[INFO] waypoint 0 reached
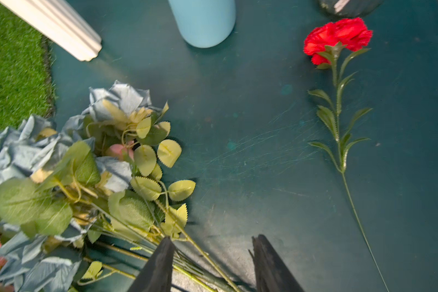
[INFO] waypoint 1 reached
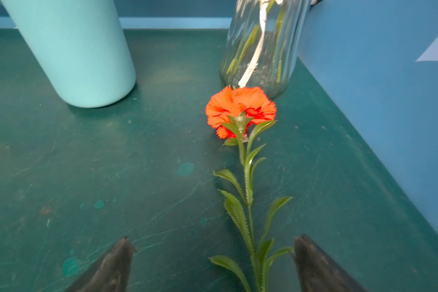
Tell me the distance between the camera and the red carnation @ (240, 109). 19.5 cm
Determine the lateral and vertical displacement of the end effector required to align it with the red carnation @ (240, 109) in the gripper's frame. Right 3.1 cm and up 3.2 cm
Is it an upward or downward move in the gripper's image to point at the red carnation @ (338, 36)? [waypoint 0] Up
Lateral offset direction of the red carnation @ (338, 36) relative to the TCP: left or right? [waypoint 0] Right
